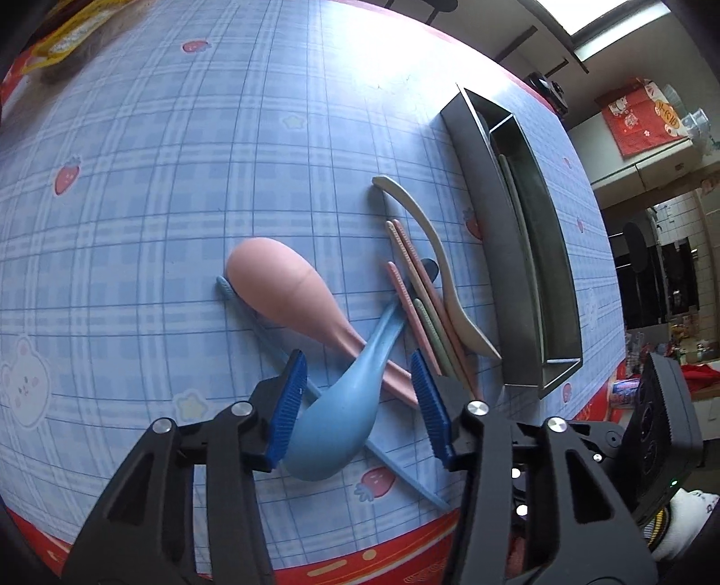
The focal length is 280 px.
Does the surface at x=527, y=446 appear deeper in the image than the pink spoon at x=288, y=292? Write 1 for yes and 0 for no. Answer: 0
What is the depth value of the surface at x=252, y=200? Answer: Roughly 14.7 cm from the viewpoint.
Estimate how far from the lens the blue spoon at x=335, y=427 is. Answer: It's about 11.3 cm away.
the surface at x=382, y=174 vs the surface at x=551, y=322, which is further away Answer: The farther one is the surface at x=551, y=322.
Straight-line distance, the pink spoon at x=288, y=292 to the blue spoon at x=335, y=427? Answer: ~6.6 cm
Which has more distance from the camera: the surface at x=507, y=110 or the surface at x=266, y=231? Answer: the surface at x=507, y=110
